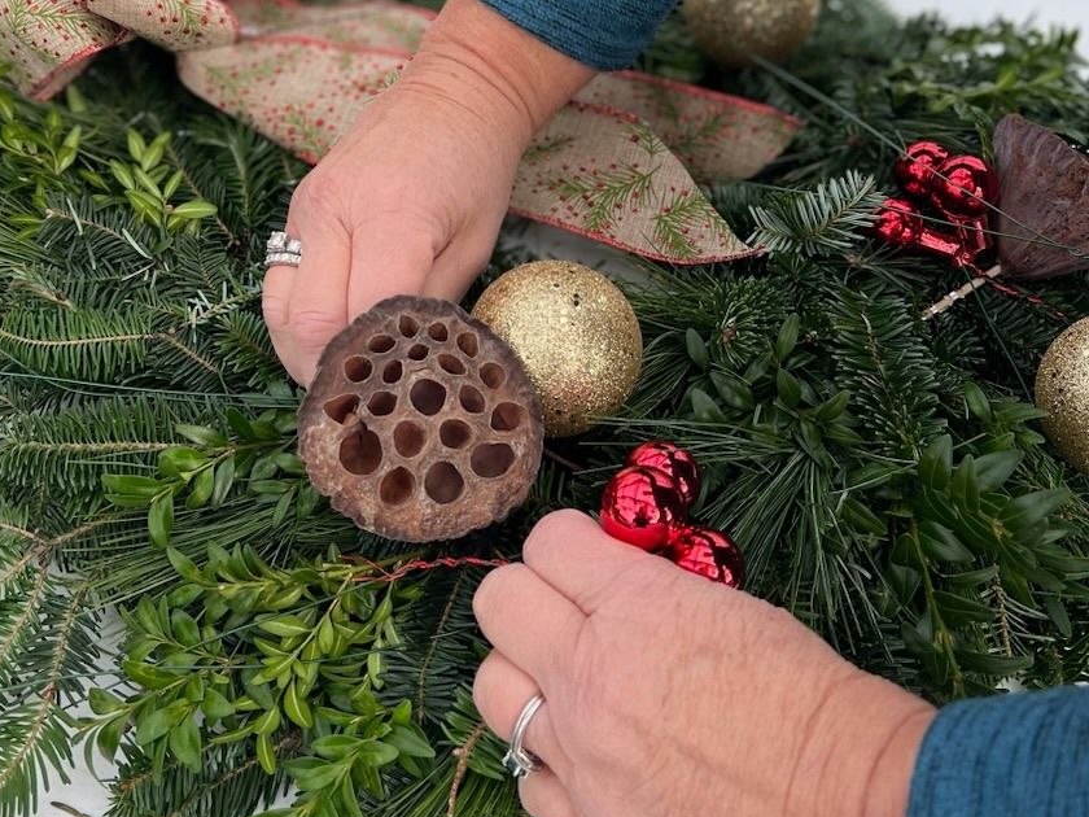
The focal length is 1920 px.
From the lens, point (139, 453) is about 69.8 cm away.
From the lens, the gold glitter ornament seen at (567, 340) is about 68.8 cm away.
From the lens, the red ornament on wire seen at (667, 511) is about 65.0 cm away.
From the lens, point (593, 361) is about 68.9 cm away.
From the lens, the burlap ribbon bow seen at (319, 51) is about 81.8 cm away.
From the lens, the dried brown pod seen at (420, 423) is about 64.1 cm away.
